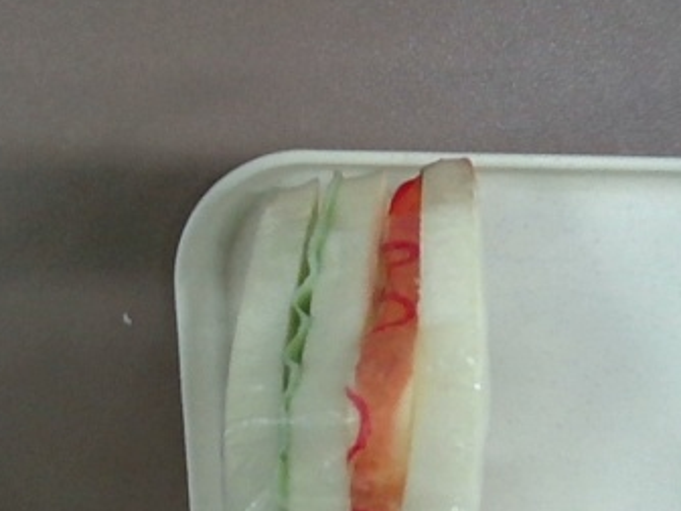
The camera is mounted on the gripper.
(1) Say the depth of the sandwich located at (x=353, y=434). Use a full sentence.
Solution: From the viewpoint of this photo, the sandwich located at (x=353, y=434) is 129 millimetres away.
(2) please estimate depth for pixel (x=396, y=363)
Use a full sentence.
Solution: The photo places pixel (x=396, y=363) at a depth of 134 millimetres.
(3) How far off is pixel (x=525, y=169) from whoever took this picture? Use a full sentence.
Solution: In this image, the depth of pixel (x=525, y=169) is roughly 204 millimetres.
